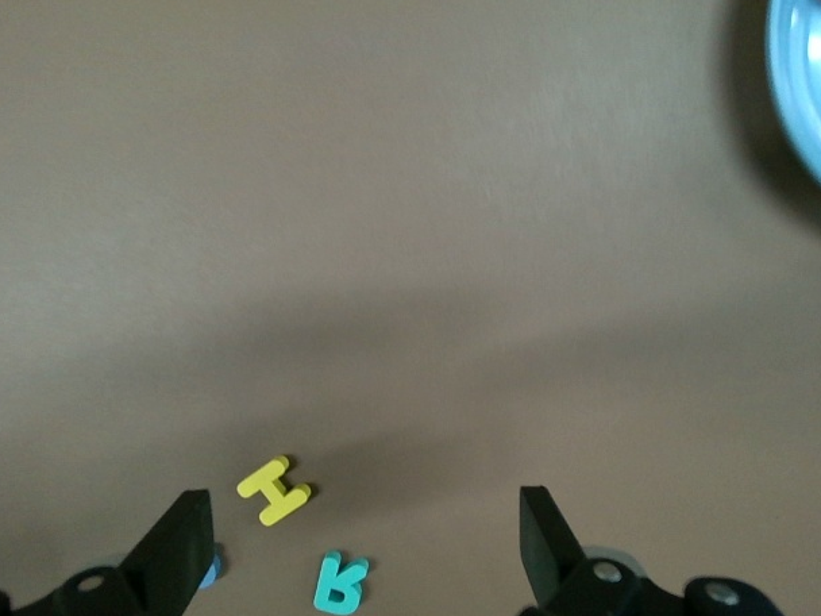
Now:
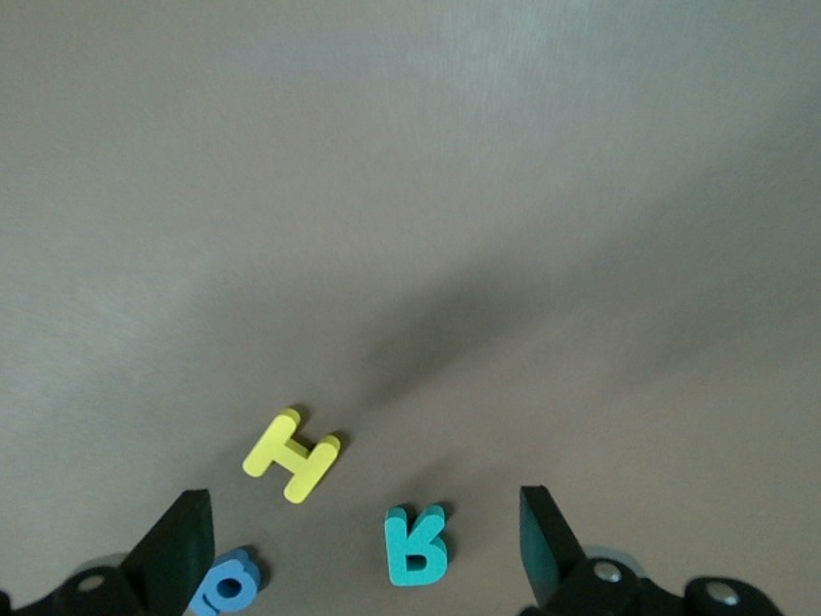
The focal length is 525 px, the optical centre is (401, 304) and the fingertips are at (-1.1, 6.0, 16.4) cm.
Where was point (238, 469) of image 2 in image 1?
[232, 487]
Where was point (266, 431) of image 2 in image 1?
[261, 468]
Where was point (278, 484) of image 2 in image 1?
[257, 507]
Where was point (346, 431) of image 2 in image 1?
[317, 484]
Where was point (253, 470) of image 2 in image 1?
[243, 492]
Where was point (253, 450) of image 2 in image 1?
[247, 478]
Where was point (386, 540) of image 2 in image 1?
[320, 573]
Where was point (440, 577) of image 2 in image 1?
[351, 612]
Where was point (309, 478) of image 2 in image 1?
[281, 510]
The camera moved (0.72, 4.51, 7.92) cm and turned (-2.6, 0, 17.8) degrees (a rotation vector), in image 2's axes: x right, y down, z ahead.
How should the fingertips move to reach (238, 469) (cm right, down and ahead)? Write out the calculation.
In image 1: (232, 487)
Lens distortion: small
Without the rotation = (232, 487) rotated by (2.6, 0, -17.8) degrees = (294, 503)
Disparity in x = 294 - 238 = 56 px
Pixels from centre = 294 - 401 = -107 px
Depth = (focal length × move right - pixels from centre × move ahead) / disparity = (525 × 0.72 - (-107) × 7.92) / 56 = (378 - (-847.44)) / 56 = 1225.44 / 56 = 21.9 cm
Right of the camera = (x - centre x) × depth / focal length = (238 - 401) × 21.9 / 525 = -6.8 cm
Down from the camera = (y - centre y) × depth / focal length = (469 - 304) × 21.9 / 525 = 6.9 cm
Offset = (right, down, depth) - fingertips = (-6.8, 6.9, 21.9) - (-1.1, 6.0, 16.4) = (-5.7, 0.9, 5.5) cm
Would closing now pinch that exact spot? no
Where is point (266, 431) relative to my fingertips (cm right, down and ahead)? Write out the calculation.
In image 1: (261, 468)
Lens distortion: small
Without the rotation = (261, 468) rotated by (2.6, 0, -17.8) degrees = (315, 477)
Disparity in x = 315 - 266 = 49 px
Pixels from centre = 315 - 401 = -86 px
Depth = (focal length × move right - pixels from centre × move ahead) / disparity = (525 × 0.72 - (-86) × 7.92) / 49 = (378 - (-681.12)) / 49 = 1059.12 / 49 = 21.6 cm
Right of the camera = (x - centre x) × depth / focal length = (266 - 401) × 21.6 / 525 = -5.6 cm
Down from the camera = (y - centre y) × depth / focal length = (431 - 304) × 21.6 / 525 = 5.2 cm
Offset = (right, down, depth) - fingertips = (-5.6, 5.2, 21.6) - (-1.1, 6.0, 16.4) = (-4.5, -0.8, 5.2) cm
Would closing now pinch that exact spot? no
